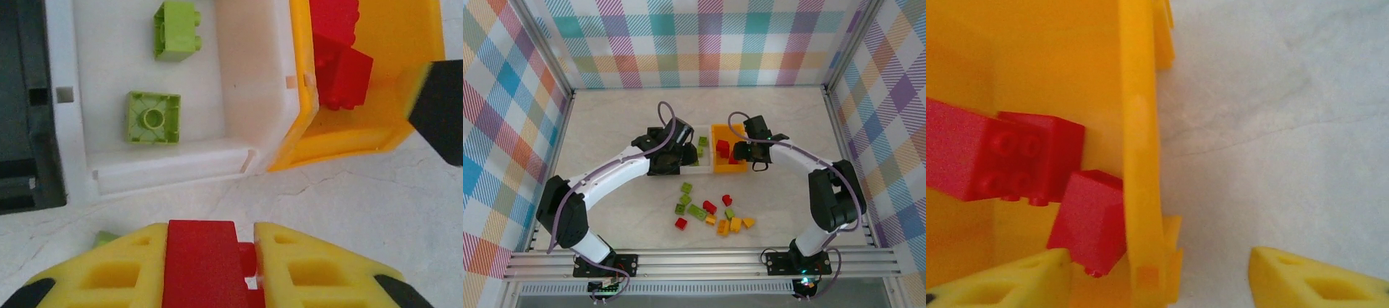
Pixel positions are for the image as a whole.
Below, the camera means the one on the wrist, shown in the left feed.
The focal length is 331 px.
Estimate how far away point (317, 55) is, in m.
0.23
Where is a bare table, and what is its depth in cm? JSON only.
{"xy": [349, 201], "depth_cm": 28.7}
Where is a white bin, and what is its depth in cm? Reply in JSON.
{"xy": [56, 40], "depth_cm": 13.6}
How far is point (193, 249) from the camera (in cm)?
8.3
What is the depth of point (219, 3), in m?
0.24
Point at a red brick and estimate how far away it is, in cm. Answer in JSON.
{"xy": [198, 276], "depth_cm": 7.7}
